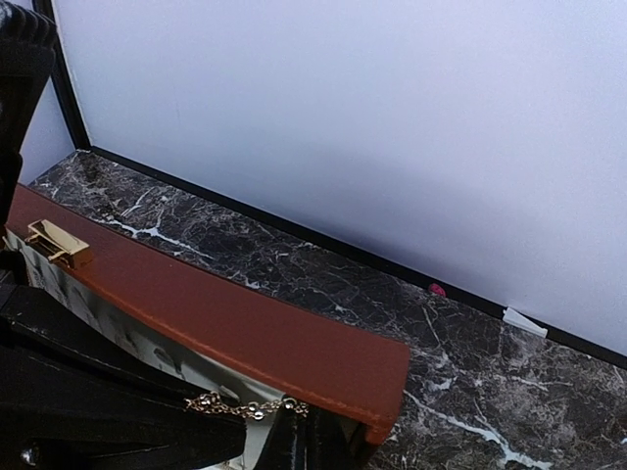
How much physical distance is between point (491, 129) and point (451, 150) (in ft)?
0.144

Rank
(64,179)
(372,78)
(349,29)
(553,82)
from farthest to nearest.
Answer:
(64,179)
(372,78)
(349,29)
(553,82)

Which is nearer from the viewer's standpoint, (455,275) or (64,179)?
(455,275)

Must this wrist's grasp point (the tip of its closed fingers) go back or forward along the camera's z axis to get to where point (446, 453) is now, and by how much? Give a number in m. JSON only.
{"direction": "forward", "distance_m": 0.134}

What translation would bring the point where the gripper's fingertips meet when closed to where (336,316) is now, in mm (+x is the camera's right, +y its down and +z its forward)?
(31, 29, 236)

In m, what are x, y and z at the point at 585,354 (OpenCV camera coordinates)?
(0.329, 0.140, 0.281)

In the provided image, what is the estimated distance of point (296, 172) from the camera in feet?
1.285

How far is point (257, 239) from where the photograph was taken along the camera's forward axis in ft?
1.316

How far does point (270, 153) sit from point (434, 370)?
0.299m

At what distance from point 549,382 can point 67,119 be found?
0.905m

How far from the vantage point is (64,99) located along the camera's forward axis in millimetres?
526

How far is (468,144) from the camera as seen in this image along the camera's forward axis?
27.0cm

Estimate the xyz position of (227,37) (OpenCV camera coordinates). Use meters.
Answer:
(-0.083, -0.215, 0.315)

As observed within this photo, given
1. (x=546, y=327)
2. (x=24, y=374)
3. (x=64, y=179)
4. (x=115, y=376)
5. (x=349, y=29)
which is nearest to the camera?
(x=24, y=374)

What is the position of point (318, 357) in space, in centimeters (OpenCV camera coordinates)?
(0.3, 2.9, 7.7)

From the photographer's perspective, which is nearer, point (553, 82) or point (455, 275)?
point (553, 82)

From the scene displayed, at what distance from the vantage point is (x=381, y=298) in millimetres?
345

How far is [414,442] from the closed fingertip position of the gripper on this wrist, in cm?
21.1

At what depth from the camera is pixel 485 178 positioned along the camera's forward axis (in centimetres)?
28.1

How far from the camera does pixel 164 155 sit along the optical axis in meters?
0.501

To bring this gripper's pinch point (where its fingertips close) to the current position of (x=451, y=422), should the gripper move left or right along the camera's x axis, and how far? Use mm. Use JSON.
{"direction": "right", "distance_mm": 130}

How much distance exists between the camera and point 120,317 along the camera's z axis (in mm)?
96

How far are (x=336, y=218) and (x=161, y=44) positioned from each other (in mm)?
323

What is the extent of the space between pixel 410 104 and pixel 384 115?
0.095 feet

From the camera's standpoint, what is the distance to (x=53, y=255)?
0.303ft

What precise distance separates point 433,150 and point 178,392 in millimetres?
288

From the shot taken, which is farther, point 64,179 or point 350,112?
point 64,179
